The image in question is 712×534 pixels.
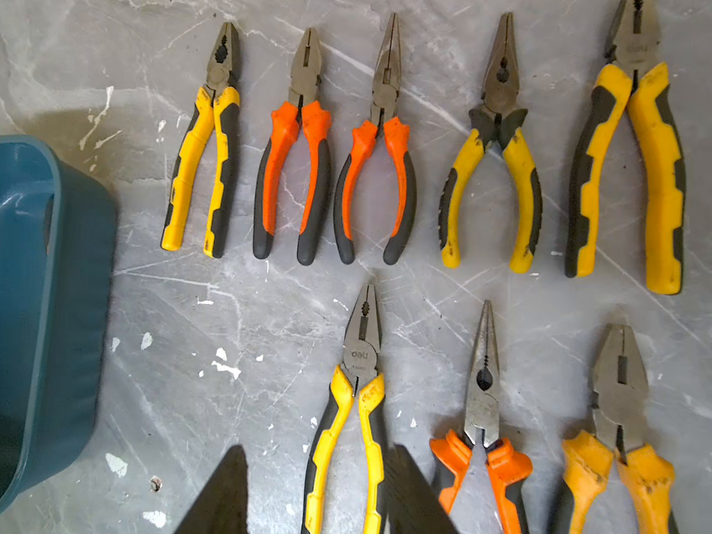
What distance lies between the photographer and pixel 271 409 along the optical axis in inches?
10.02

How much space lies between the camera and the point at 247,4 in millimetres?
300

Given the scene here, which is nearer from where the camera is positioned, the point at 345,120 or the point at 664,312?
the point at 664,312

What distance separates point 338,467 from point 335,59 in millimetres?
275

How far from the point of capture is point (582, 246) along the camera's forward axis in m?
0.23

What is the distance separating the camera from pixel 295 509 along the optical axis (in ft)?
0.80

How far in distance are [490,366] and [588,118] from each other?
0.16 m

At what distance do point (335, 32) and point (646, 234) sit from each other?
0.24 metres

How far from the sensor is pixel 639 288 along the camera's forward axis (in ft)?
0.78

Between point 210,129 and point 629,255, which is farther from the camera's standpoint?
point 210,129

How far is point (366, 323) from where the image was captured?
0.24m

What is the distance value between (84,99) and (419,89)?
11.94 inches

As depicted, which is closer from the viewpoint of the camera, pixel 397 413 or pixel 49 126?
pixel 397 413

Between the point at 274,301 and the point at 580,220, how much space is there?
19.6cm

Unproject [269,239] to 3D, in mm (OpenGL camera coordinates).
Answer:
(-63, 19, -261)

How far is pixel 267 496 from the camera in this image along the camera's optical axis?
0.25 meters

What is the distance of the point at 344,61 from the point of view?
0.917 feet

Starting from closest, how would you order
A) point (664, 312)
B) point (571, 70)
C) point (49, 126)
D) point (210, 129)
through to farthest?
1. point (664, 312)
2. point (571, 70)
3. point (210, 129)
4. point (49, 126)

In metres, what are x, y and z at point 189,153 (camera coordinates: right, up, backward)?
(-0.131, 0.083, -0.272)

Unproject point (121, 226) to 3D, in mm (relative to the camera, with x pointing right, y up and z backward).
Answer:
(-199, 32, -288)

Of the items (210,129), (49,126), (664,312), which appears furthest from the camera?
(49,126)

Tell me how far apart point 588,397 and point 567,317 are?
0.142 feet

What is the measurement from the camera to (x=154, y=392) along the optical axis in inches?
10.50
